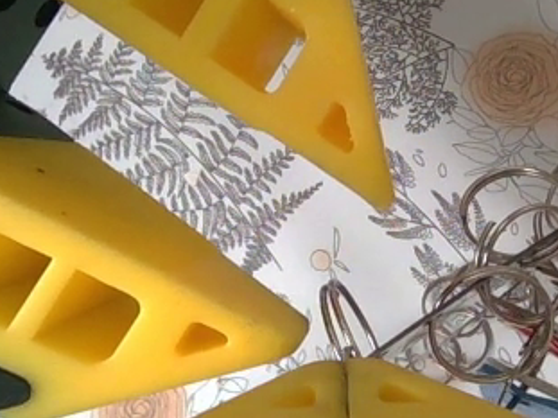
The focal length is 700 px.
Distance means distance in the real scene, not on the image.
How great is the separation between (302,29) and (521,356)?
186 millimetres

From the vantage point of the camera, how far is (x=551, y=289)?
0.24 meters

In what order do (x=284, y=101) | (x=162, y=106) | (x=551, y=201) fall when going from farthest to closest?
(x=162, y=106)
(x=551, y=201)
(x=284, y=101)

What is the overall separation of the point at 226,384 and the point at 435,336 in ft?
0.27

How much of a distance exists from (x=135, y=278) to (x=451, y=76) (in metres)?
0.21

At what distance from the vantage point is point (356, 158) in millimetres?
95

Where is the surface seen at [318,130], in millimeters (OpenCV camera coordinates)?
(5, -11, 94)

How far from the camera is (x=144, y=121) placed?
31.7cm

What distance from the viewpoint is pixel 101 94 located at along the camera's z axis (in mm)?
328

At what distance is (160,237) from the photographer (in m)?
0.11

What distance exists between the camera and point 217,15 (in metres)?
0.09

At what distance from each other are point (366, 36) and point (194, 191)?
97 millimetres

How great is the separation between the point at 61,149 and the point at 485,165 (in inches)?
6.90

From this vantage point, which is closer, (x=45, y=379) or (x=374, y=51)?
(x=45, y=379)

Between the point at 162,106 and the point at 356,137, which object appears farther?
the point at 162,106

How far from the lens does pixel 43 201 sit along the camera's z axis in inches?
3.79

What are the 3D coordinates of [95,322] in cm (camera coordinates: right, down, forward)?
(-2.5, 1.6, 10.3)

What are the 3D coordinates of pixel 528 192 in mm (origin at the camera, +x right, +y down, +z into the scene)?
(92, -6, 253)

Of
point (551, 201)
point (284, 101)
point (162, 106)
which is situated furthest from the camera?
point (162, 106)

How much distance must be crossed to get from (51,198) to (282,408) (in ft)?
0.14

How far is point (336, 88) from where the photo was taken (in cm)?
9.2

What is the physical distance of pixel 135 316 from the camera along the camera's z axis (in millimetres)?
106
